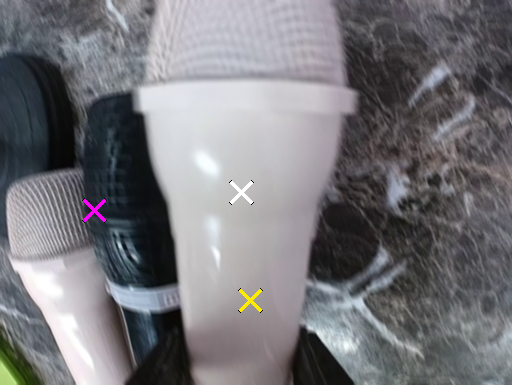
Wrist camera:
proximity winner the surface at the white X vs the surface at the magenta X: surface at the white X
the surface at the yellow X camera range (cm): 7
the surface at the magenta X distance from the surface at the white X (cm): 5
